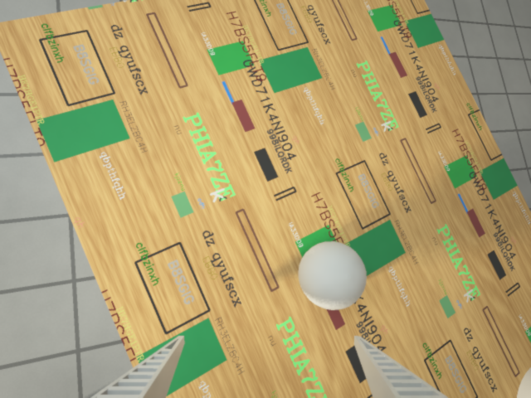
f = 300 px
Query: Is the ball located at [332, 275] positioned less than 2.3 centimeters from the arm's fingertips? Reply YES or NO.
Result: NO.
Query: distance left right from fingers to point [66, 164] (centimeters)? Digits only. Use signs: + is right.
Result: -13.4
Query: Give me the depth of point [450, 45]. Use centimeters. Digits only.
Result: 31.9
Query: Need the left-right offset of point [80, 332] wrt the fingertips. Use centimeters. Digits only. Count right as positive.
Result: -11.6
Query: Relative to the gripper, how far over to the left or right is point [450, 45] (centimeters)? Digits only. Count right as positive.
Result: 19.0
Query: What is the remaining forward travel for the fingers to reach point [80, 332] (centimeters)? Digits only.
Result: 1.6
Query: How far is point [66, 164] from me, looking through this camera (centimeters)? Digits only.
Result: 20.1
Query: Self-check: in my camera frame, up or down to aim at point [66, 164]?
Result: up
